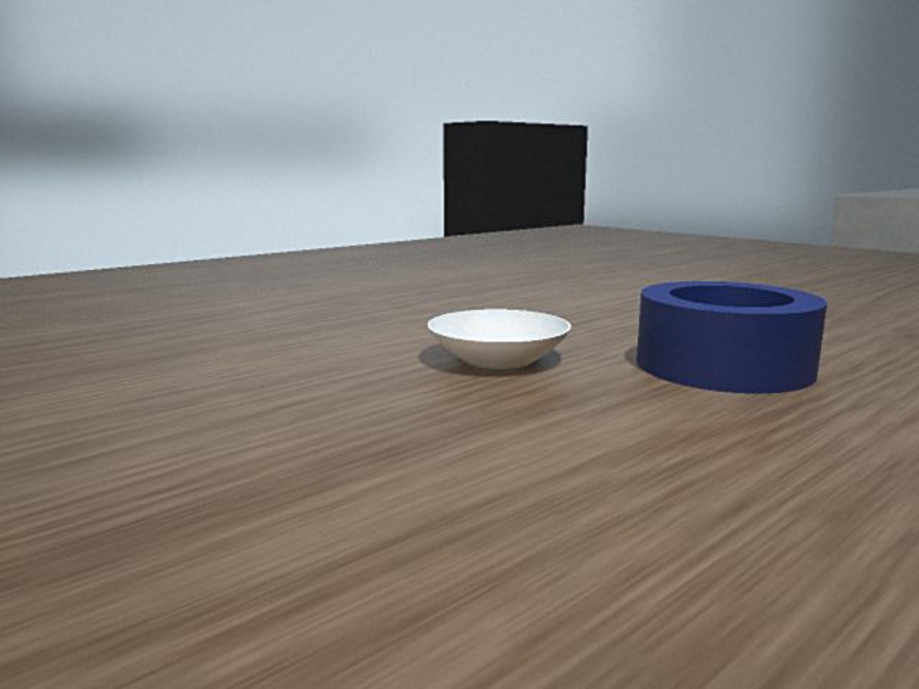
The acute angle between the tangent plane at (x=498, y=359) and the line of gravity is 49°.
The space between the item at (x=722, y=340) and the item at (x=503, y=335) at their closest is 4.5 centimeters.
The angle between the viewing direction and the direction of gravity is 75°.
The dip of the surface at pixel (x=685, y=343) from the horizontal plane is 90°.
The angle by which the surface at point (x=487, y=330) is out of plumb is 48°.
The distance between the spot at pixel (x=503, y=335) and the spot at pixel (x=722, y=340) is 16.1 centimeters.
